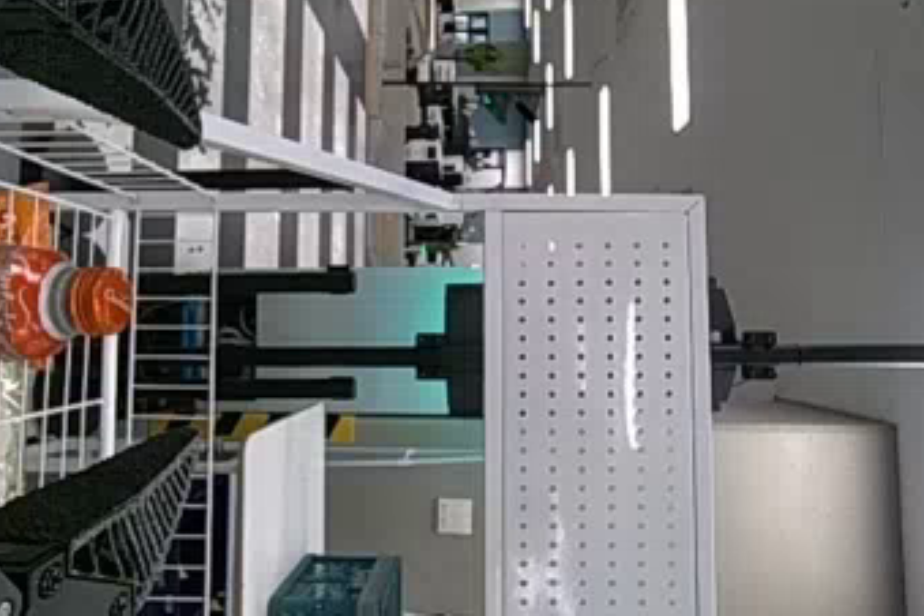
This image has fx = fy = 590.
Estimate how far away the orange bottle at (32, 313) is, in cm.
31.9
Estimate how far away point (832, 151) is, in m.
2.549
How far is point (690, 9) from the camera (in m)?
4.016
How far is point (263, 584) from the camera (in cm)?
122.6
